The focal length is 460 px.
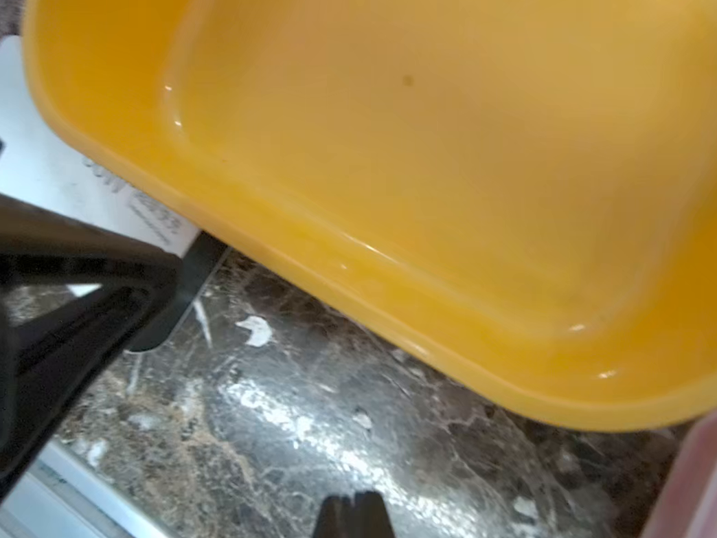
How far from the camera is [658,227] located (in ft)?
0.53

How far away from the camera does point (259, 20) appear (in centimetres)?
20.8

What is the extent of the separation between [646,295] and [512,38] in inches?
3.98

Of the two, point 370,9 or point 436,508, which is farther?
point 370,9

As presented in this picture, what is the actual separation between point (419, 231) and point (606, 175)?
0.07 metres

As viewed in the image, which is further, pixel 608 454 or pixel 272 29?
pixel 272 29

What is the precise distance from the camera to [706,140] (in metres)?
0.16

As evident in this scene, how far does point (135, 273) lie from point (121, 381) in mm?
128

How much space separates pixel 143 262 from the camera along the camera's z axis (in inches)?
4.37

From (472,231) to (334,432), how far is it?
0.09 meters

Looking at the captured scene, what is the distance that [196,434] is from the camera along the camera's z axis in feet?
0.66

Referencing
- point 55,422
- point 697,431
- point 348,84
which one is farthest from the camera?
point 348,84

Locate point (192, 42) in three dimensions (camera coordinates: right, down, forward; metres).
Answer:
(-0.079, -0.100, 0.214)

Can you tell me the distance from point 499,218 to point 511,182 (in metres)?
0.01

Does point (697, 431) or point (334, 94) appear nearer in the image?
point (697, 431)

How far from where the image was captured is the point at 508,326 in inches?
6.72

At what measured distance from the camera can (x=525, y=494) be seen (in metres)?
0.17

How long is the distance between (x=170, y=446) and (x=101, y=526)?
0.05m

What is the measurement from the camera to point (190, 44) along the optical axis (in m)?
0.21

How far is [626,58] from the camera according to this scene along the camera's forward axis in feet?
0.56

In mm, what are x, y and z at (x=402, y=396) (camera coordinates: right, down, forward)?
(17, 46, 182)

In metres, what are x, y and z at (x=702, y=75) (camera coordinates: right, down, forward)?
(0.119, -0.063, 0.164)

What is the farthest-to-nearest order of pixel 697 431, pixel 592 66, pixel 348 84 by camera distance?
pixel 348 84 > pixel 592 66 > pixel 697 431
